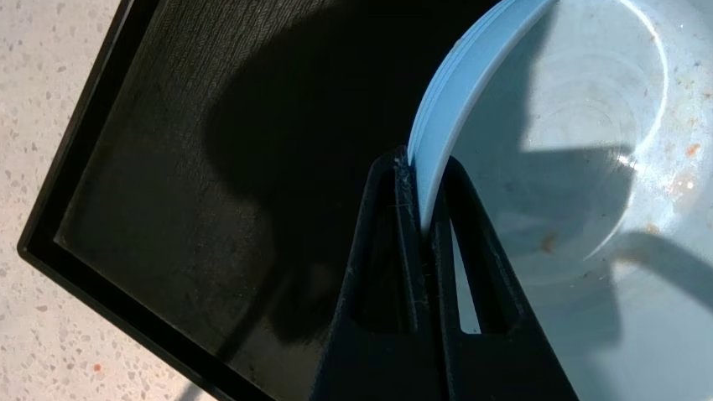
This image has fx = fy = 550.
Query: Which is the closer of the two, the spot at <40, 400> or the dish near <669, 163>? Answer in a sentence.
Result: It looks like the dish near <669, 163> is nearer.
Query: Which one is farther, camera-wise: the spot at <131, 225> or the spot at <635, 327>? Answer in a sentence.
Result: The spot at <131, 225> lies farther out.
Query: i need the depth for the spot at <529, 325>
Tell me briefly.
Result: 0.08 m from the camera.
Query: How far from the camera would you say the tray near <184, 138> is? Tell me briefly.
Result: Estimated at 0.22 m.
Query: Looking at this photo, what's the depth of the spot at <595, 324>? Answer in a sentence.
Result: It's 0.16 m away.
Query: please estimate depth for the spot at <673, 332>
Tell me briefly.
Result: Roughly 0.15 m from the viewpoint.
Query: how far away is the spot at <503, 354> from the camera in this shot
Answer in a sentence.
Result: I'd estimate 0.08 m.
